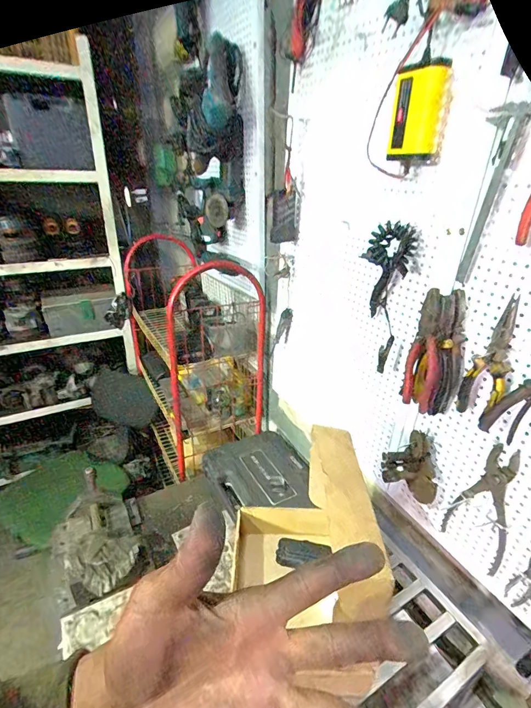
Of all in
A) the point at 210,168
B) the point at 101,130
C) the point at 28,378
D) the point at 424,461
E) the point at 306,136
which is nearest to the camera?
the point at 424,461

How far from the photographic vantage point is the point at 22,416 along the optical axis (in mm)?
1685

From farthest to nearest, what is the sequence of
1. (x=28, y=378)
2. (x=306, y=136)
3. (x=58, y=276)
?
(x=28, y=378)
(x=58, y=276)
(x=306, y=136)

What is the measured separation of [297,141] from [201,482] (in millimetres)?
983

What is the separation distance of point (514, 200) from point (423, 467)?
0.459 m

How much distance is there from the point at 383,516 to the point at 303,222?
0.762 meters

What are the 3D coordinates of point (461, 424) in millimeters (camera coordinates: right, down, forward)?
(336, 121, 622)

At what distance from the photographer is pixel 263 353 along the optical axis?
1.246 meters

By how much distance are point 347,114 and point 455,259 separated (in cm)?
37.9

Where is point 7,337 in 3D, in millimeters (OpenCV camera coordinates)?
(-1133, -71, 1591)

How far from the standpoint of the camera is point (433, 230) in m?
0.603

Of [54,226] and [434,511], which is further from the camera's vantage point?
[54,226]

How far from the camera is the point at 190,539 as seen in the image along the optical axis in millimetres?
200

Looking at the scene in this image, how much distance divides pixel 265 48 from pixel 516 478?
40.88 inches

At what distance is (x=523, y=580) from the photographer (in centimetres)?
57.5

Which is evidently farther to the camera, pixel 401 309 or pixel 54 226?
pixel 54 226

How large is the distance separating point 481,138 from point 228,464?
102.2 centimetres

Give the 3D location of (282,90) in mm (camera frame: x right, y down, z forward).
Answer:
(43, -657, 905)

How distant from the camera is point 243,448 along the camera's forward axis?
1.206 m

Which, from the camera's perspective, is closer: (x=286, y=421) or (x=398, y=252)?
(x=398, y=252)

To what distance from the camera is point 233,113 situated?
0.958m

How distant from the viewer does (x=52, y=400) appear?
1729 millimetres

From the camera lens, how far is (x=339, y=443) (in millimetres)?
592
